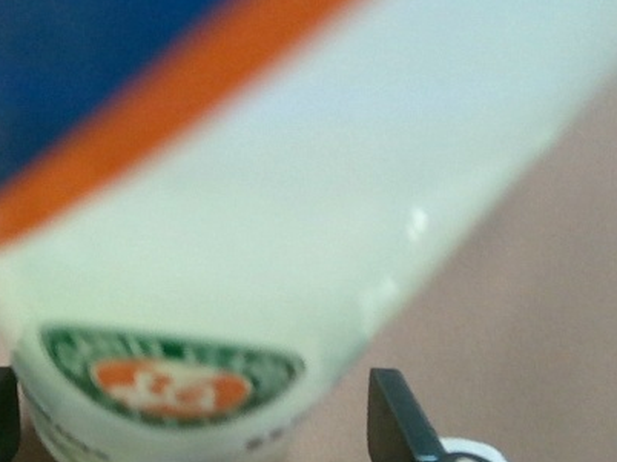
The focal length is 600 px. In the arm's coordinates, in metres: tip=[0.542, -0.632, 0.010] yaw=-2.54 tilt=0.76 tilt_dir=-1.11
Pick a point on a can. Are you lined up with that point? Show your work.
Can: at (241, 157)
Where the gripper would land if it went straight down: (193, 403)
Offset right in the picture ≈ 0.000 m
Offset up in the picture ≈ 0.007 m
Picture right, in the arm's axes = (cos(yaw), sin(yaw)) = (cos(-2.54), sin(-2.54)) = (-0.824, -0.566)
Picture up, in the arm's axes = (-sin(yaw), cos(yaw)) = (0.566, -0.824)
Move = offset right · picture right + offset up · picture up = 0.000 · (-0.824, -0.566) + 0.007 · (0.566, -0.824) = (0.004, -0.006) m
New position = tip + move = (0.542, -0.632) + (0.004, -0.006) = (0.546, -0.638) m
Length of the move = √(0.004² + (-0.006)²) = 0.007 m
Lined up (within 0.02 m)? 0.007 < 0.02, so yes
